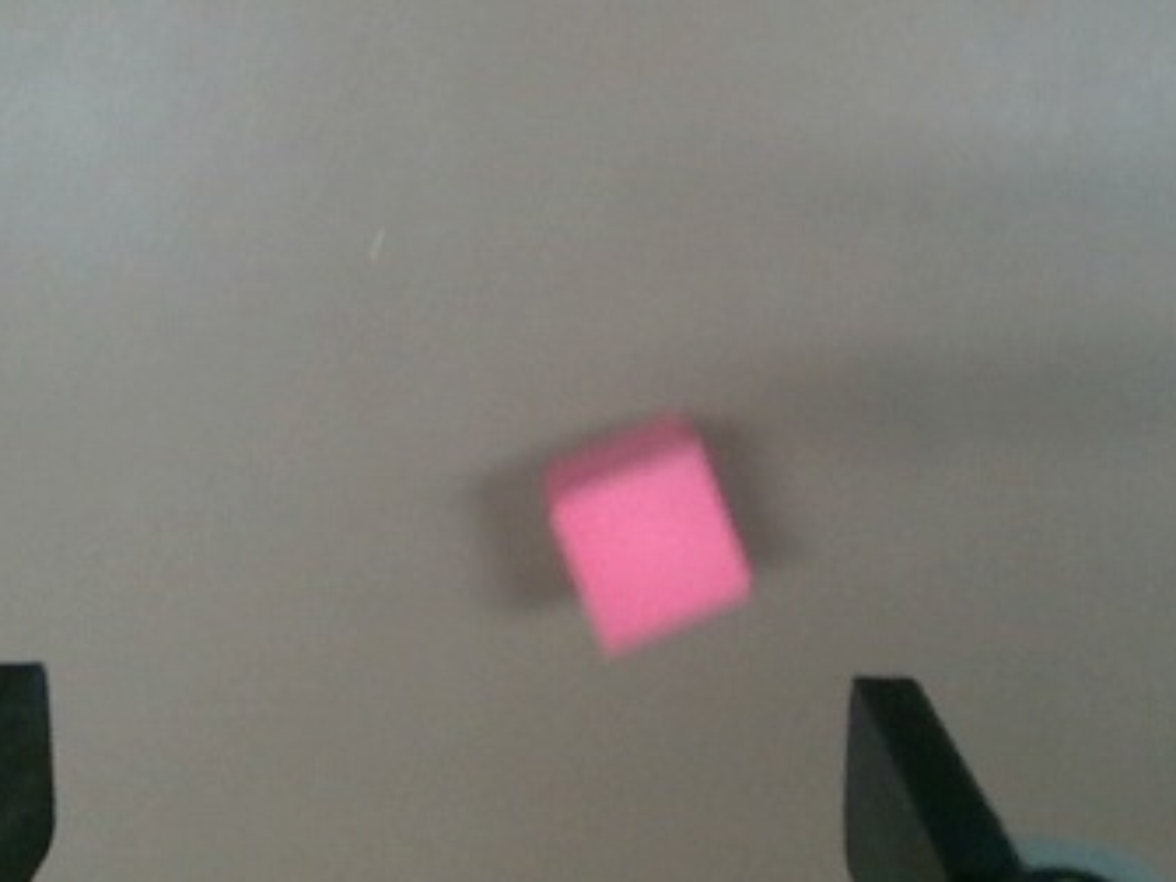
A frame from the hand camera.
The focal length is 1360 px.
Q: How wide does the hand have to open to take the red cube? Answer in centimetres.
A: Looks like 6.3 cm.
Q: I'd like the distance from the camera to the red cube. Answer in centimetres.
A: I'd say 50.0 cm.
